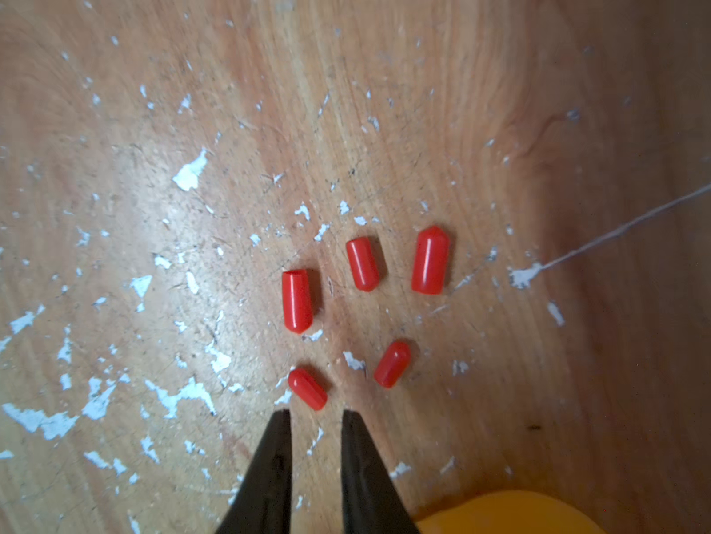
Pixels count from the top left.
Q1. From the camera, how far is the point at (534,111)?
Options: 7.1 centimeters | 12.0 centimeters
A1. 12.0 centimeters

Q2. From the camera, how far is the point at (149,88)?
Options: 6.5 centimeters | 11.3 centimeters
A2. 11.3 centimeters

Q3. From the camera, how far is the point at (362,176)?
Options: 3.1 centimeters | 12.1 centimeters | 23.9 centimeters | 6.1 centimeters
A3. 12.1 centimeters

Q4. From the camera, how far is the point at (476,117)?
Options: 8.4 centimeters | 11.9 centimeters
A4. 11.9 centimeters

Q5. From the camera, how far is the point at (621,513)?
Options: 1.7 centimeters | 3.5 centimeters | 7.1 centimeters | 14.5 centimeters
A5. 14.5 centimeters

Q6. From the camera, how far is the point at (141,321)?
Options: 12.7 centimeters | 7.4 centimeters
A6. 12.7 centimeters

